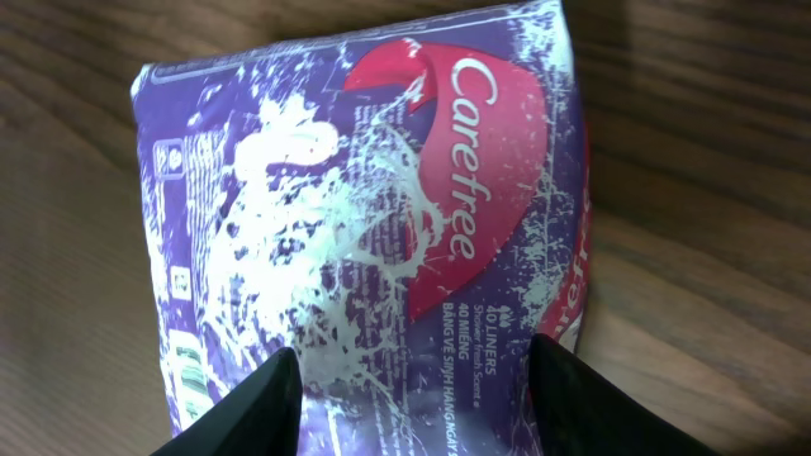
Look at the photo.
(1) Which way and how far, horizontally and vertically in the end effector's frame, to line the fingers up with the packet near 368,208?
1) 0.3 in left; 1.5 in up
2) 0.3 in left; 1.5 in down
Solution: 1) 0.3 in left; 1.5 in up
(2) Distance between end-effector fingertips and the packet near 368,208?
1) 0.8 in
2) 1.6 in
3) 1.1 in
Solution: 2) 1.6 in
